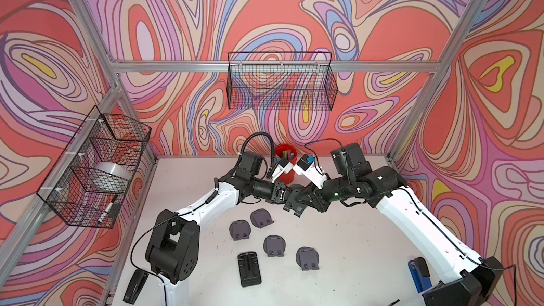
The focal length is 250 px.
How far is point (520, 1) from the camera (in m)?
0.65
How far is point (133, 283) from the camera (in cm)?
81.6
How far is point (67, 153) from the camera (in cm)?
71.2
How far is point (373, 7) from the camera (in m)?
0.80
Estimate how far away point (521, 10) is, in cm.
64.3
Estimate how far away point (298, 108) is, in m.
1.08
